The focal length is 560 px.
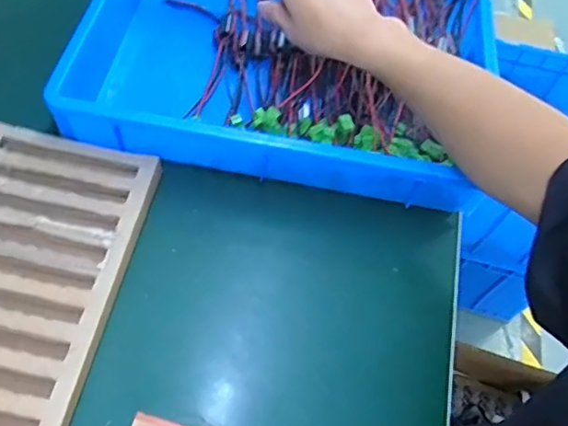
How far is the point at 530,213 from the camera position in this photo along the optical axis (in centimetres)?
47.2

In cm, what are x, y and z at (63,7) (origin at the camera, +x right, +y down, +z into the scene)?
(-28.0, -26.1, 68.4)

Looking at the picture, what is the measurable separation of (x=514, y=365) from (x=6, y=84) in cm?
89.3

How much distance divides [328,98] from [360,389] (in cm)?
30.4

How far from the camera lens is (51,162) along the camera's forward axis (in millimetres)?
532

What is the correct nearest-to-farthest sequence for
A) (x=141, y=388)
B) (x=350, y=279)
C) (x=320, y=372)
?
(x=141, y=388) → (x=320, y=372) → (x=350, y=279)

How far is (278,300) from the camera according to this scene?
0.517 meters

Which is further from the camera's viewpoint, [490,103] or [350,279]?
[350,279]

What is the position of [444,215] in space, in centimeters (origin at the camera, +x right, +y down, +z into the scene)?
(15.6, 0.3, 56.8)

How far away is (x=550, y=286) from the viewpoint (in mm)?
442

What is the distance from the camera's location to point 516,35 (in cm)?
126.2

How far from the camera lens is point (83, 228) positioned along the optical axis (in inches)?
19.40

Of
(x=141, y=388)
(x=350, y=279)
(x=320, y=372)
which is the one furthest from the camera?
(x=350, y=279)

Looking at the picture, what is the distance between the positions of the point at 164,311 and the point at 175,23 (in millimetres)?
395

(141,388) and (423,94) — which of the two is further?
(423,94)

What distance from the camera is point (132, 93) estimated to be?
624mm

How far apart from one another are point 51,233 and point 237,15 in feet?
1.146

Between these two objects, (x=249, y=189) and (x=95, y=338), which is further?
(x=249, y=189)

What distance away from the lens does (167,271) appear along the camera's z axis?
1.647 feet

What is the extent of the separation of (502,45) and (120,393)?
1014 millimetres

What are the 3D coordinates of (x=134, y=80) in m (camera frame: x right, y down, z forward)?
(-0.176, -0.156, 0.642)

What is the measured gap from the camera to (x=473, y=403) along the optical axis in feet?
3.417

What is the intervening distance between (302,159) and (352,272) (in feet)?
0.387
